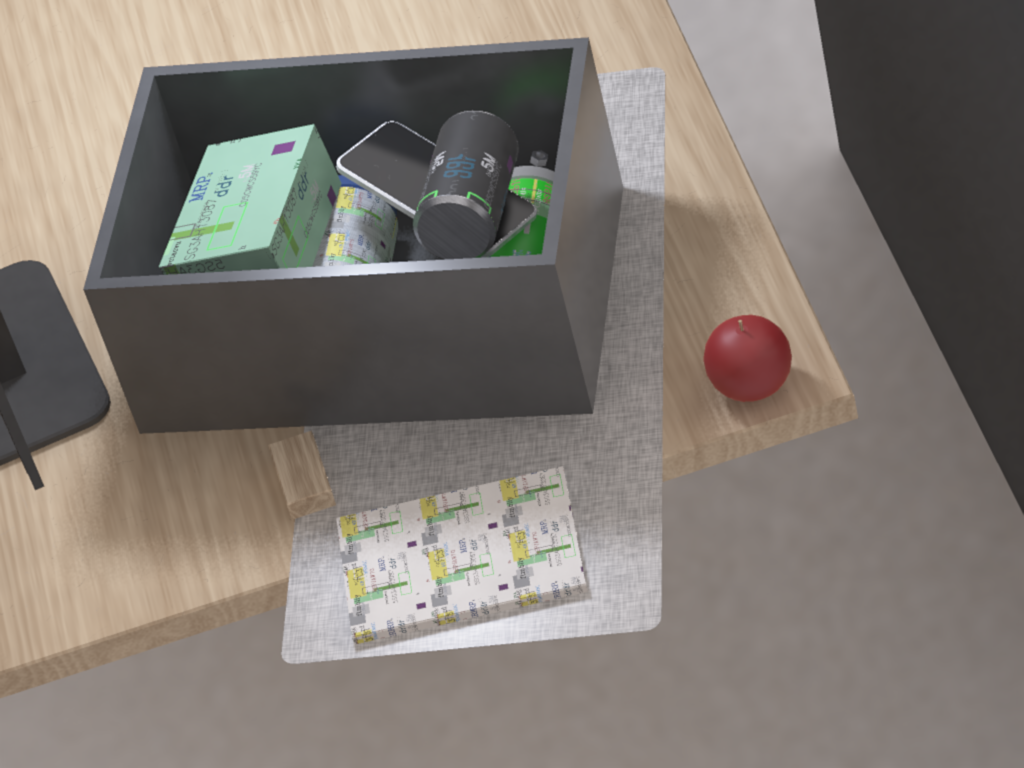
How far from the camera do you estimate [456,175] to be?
2815mm

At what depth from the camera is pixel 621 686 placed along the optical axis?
12.695ft

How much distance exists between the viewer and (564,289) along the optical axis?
2766 millimetres

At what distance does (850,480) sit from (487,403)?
1220mm

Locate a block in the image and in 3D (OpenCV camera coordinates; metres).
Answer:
(302,475), at (-0.167, 0.073, 2.842)

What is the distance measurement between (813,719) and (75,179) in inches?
42.56

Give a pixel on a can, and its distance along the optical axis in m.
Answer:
[466,186], 2.806 m

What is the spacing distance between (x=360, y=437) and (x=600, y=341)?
8.24 inches

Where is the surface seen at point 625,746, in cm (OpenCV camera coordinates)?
(12.1, 38.6, 381.2)

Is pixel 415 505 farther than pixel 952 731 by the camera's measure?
No

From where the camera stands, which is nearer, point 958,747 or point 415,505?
point 415,505

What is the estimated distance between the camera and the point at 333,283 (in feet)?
9.118

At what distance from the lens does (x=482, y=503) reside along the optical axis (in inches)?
110.22

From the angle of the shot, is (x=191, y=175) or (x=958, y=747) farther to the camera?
(x=958, y=747)

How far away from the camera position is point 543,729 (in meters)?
3.849

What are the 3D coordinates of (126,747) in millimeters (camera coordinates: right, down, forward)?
(-425, 401, 3943)

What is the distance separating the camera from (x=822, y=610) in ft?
12.759

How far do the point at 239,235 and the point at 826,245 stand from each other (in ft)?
5.072

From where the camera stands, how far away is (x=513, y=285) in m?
2.758
